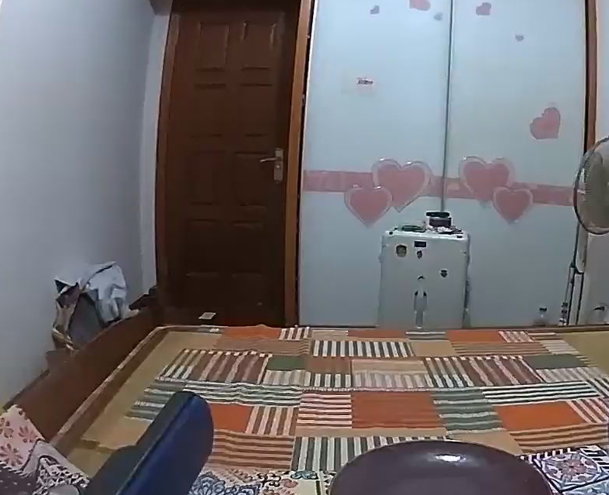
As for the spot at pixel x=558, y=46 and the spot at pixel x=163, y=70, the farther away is the spot at pixel x=163, y=70.
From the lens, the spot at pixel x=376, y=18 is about 215 centimeters away.
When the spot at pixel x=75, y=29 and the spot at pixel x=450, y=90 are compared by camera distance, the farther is the spot at pixel x=450, y=90.
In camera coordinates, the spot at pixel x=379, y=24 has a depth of 215 centimeters.
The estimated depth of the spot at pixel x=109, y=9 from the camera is 211 centimeters.
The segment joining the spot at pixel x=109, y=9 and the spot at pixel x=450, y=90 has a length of 181 centimeters.
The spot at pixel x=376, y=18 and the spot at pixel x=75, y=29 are 144 centimeters apart.
